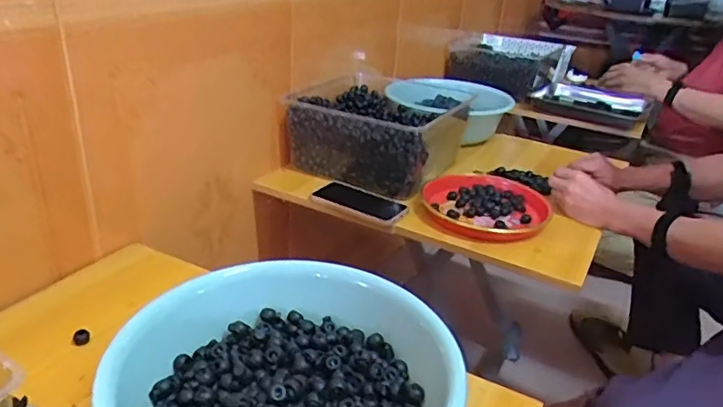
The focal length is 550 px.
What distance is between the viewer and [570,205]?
914mm

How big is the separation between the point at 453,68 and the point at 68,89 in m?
1.023

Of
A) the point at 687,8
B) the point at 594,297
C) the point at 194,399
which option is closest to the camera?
the point at 194,399

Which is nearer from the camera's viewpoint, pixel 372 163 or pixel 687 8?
pixel 372 163

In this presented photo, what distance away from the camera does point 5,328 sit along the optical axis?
63.2 cm

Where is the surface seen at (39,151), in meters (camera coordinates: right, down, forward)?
(-0.375, -0.061, 0.647)

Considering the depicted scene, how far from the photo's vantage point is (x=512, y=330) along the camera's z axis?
1.282 meters

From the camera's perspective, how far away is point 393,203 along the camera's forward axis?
94.3 cm

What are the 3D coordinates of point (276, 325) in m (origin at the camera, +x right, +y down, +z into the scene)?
(-0.091, 0.130, 0.589)

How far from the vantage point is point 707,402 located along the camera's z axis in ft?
2.458

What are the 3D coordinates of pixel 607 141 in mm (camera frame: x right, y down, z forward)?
(683, -172, 1543)

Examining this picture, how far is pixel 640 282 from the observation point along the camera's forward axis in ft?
5.030

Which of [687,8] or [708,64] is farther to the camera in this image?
[687,8]

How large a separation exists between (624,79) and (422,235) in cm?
89.6

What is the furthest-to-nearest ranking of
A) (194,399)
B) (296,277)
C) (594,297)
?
(594,297)
(296,277)
(194,399)

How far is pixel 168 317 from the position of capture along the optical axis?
1.773ft

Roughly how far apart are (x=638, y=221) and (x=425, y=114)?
44.5cm

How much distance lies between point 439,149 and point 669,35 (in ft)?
3.568

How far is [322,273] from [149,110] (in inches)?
14.07

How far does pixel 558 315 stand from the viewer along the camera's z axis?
156.0 centimetres

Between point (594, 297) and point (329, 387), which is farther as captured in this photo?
point (594, 297)

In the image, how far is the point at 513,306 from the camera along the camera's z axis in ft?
5.121

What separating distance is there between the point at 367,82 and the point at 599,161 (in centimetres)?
48.4
